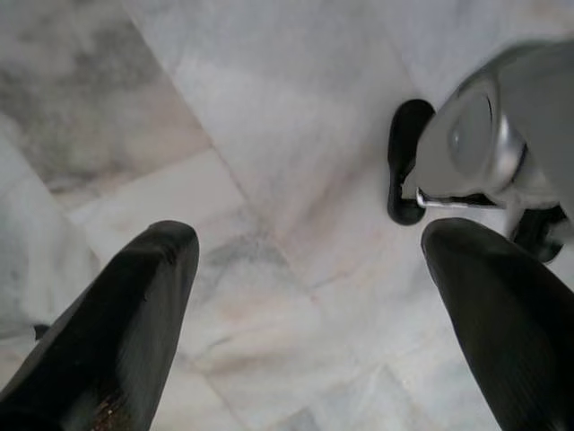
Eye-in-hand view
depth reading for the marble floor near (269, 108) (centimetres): 57.2
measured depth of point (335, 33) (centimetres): 54.1
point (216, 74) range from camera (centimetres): 56.7
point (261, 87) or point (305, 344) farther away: point (305, 344)
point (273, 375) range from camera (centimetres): 68.2
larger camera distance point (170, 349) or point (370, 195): point (370, 195)
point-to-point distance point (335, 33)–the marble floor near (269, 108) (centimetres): 14.7
